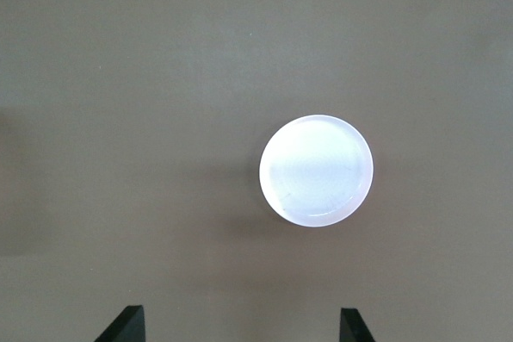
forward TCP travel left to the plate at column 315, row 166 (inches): 15.7
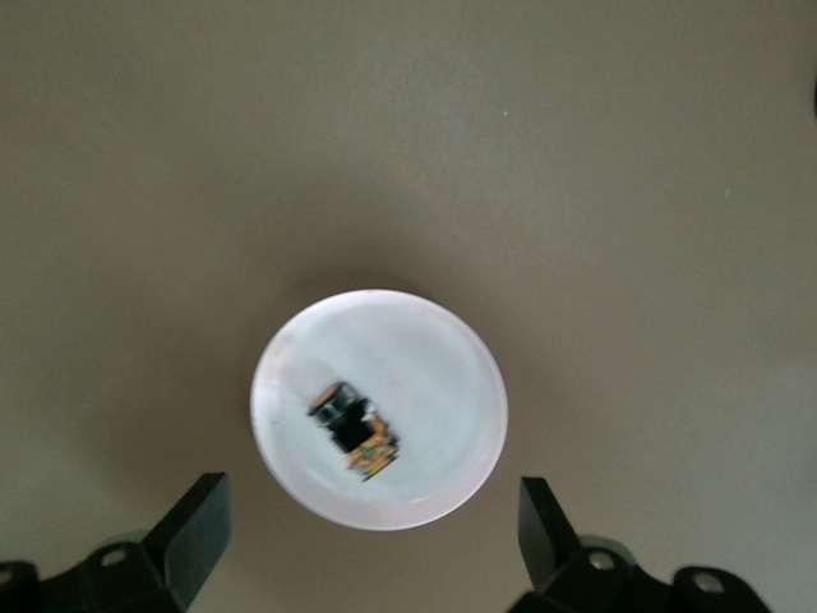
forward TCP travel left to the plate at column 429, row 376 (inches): 7.9
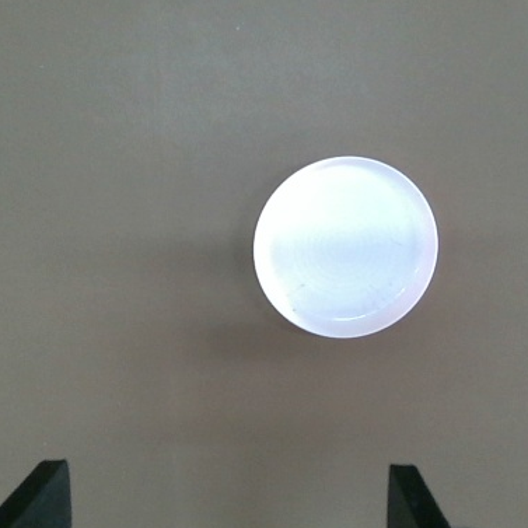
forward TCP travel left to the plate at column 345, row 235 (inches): 15.7
